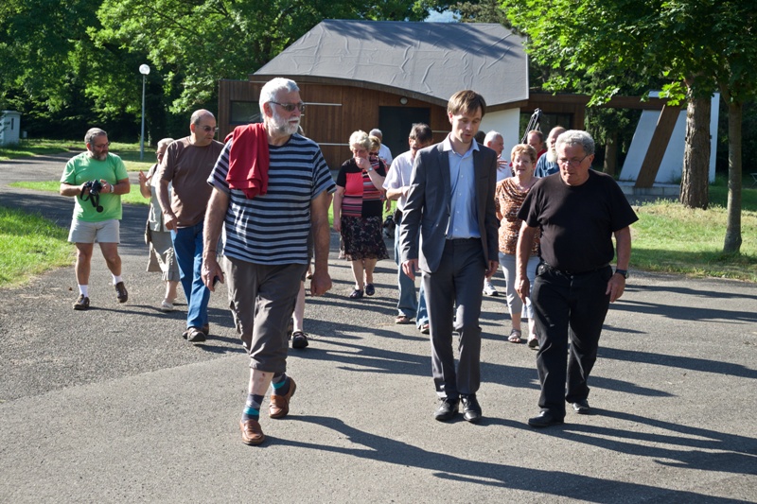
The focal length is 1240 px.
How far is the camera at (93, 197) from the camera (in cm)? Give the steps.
Edges: (97, 179), (97, 212)
Actual span ≈ 28.3 cm
Span in pixels = 212 − 179 = 33 px
Distance from the camera = focal length × actual span ÷ span in pixels = 1240 × 28.3 ÷ 33 = 1063.4 cm
